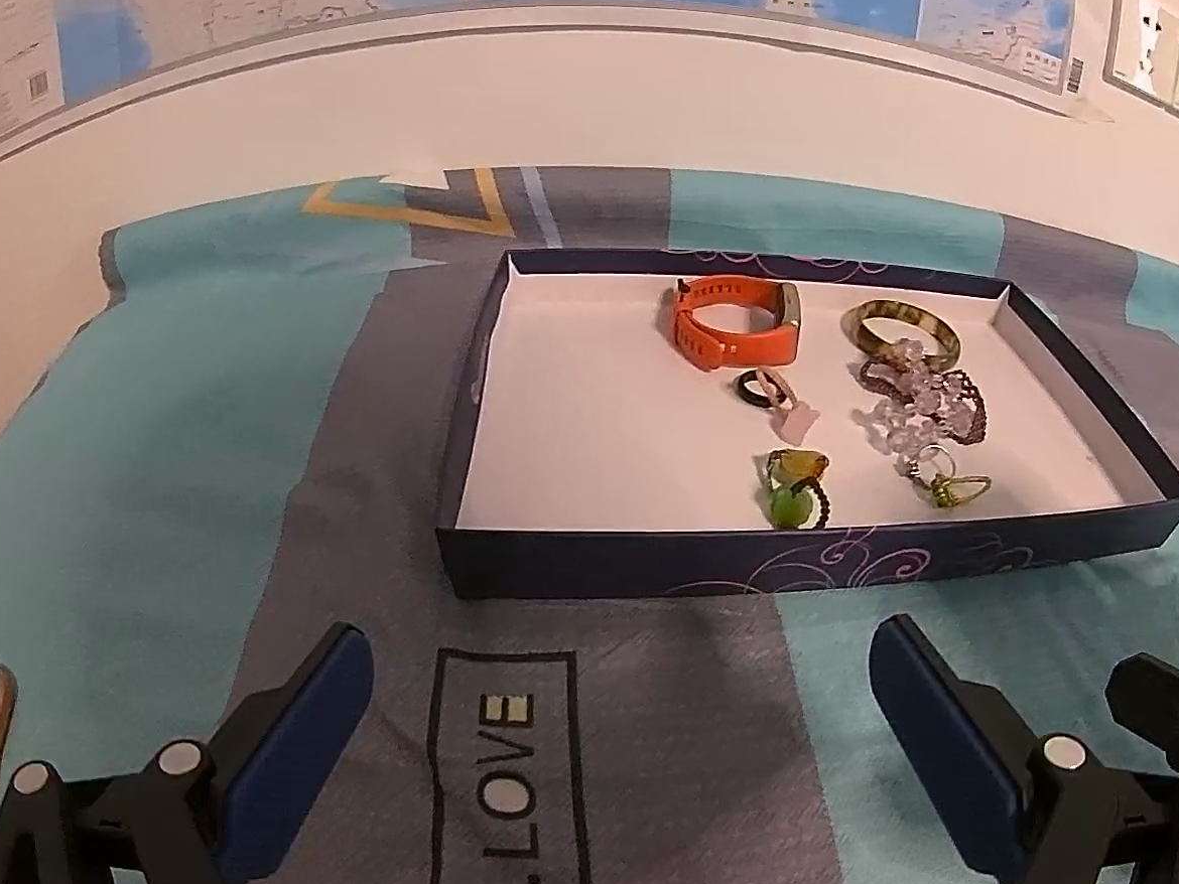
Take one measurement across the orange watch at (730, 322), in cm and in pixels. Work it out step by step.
Actual size ≈ 5.7 cm
Edges: (672, 322), (799, 322)
Size in pixels = 799 - 672 = 127 px
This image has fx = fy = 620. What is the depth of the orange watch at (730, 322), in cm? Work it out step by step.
Distance = focal length * actual size / size in pixels = 620 * 5.7 / 127 = 27.8 cm
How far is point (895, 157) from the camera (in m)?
0.363
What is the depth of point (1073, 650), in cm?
16.5
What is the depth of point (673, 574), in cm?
17.5
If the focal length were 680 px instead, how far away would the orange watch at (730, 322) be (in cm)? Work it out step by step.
Distance = focal length * actual size / size in pixels = 680 * 5.7 / 127 = 30.5 cm
